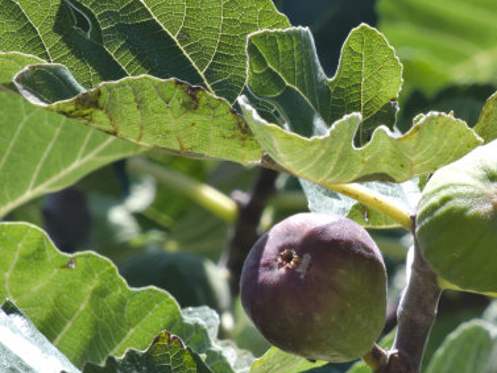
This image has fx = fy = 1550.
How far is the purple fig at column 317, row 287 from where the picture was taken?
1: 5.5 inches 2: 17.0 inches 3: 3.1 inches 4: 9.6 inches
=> 2
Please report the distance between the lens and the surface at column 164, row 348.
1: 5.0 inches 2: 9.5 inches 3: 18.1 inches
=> 3
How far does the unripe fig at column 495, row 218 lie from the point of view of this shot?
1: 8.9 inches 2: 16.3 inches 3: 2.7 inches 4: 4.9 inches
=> 2
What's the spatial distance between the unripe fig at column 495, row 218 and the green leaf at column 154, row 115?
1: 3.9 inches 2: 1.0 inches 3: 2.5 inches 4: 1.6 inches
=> 1
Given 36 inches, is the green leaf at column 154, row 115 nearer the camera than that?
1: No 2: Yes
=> 2
